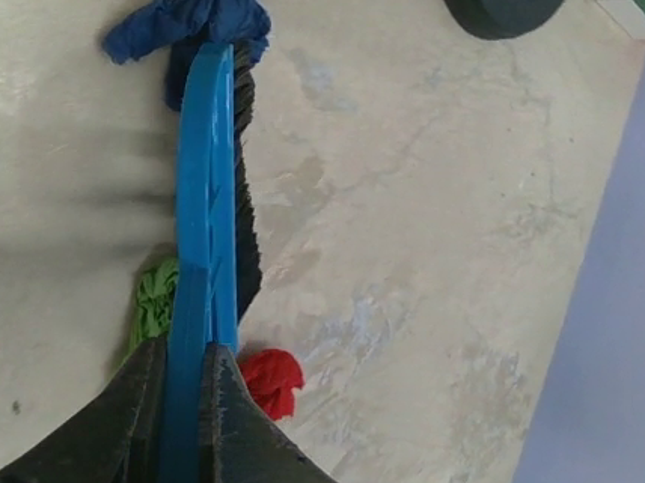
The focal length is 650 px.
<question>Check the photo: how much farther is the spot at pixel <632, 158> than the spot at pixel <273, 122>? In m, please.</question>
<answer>0.234 m</answer>
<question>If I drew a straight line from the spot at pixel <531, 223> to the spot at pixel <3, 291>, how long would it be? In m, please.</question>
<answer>0.308 m</answer>
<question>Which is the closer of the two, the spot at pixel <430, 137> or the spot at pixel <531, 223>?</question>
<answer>the spot at pixel <430, 137></answer>
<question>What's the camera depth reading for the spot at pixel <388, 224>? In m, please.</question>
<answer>0.302 m</answer>
